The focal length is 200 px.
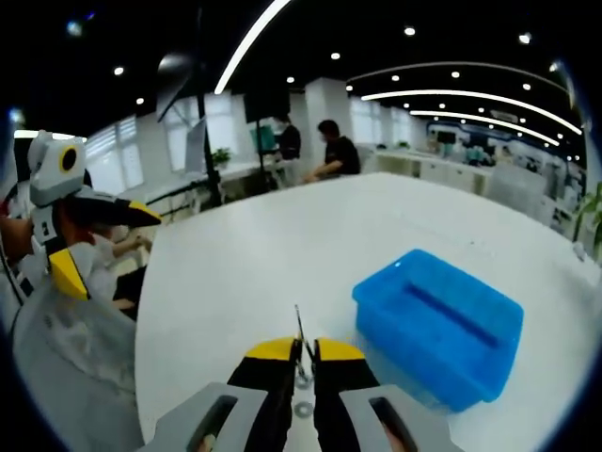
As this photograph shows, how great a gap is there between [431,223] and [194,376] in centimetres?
53.0

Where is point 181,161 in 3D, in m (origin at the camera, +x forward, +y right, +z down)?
(3.318, -2.528, -1.597)

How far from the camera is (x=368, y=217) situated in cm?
46.5

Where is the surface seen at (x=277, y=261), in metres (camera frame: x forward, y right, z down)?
(0.332, -0.045, 0.038)

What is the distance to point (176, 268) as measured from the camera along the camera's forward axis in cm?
33.0

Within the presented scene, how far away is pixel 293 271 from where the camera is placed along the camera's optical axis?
0.993ft

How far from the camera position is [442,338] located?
15.8 centimetres

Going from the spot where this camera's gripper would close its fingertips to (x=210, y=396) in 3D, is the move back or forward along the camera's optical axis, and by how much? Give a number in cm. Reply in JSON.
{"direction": "back", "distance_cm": 8.0}

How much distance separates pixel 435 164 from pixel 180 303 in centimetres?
269.0

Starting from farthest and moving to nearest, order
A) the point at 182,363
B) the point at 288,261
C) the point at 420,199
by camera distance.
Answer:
1. the point at 420,199
2. the point at 288,261
3. the point at 182,363

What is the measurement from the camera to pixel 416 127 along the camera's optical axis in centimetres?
467.8

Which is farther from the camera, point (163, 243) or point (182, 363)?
point (163, 243)

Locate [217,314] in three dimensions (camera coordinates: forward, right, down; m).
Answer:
(0.226, -0.111, 0.098)

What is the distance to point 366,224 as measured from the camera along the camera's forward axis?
0.433 meters

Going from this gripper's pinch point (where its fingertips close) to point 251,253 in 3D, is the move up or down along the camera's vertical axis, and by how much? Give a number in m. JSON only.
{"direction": "up", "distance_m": 0.034}

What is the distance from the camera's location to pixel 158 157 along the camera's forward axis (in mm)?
3066

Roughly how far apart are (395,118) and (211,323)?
612.7cm

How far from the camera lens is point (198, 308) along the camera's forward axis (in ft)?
0.775

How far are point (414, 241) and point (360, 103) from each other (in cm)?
529.0

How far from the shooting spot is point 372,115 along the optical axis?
169.16 inches

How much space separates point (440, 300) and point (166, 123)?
15.467 ft

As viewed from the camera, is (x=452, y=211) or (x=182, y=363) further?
(x=452, y=211)

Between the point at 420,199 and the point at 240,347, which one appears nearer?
the point at 240,347

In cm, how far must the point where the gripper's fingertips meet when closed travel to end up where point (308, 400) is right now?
7.6

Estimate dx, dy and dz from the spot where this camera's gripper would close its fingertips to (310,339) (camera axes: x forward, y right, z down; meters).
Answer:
(0.066, 0.003, 0.044)

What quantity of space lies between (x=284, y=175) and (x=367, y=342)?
2276mm

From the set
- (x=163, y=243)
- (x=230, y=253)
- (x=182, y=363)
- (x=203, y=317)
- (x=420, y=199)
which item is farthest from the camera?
(x=420, y=199)
